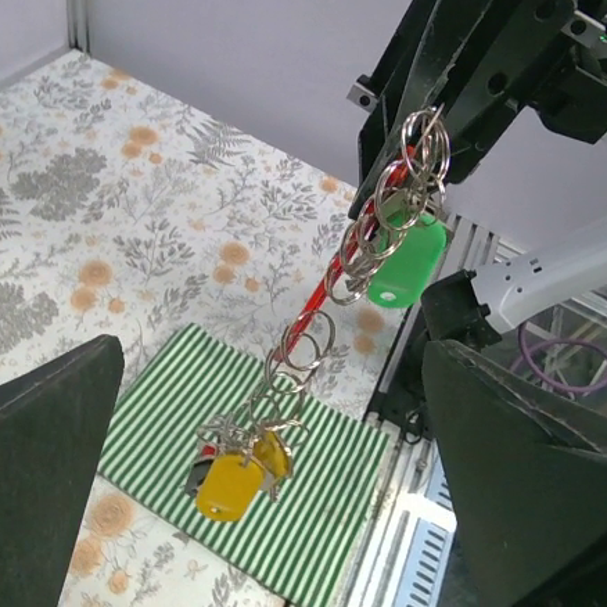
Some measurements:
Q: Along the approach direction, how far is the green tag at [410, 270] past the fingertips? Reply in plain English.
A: The green tag at [410, 270] is 5.0cm ahead.
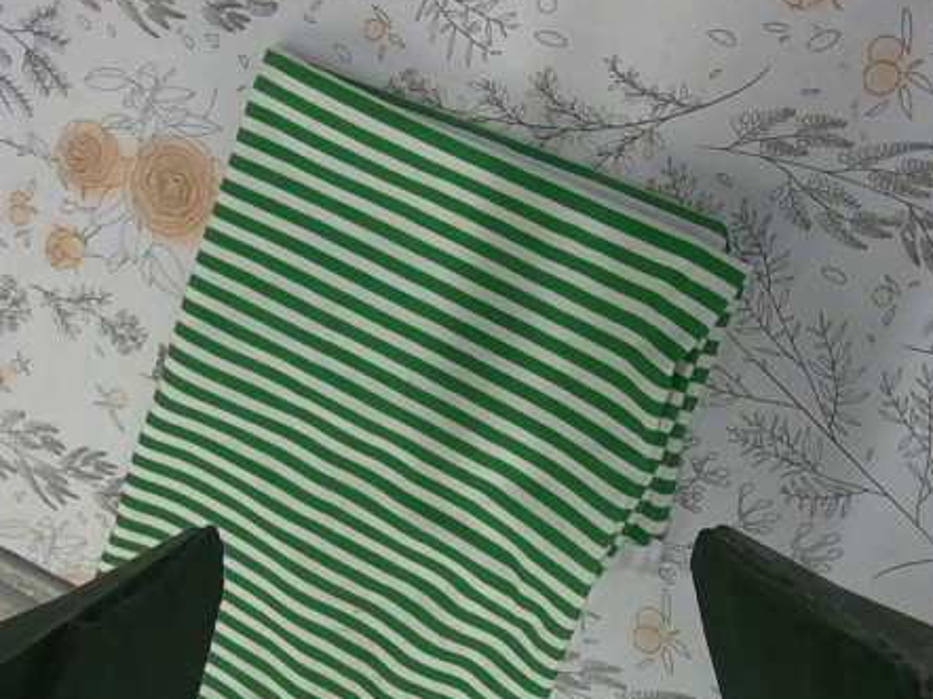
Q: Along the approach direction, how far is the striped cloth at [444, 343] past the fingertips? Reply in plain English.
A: The striped cloth at [444, 343] is 13.5cm ahead.
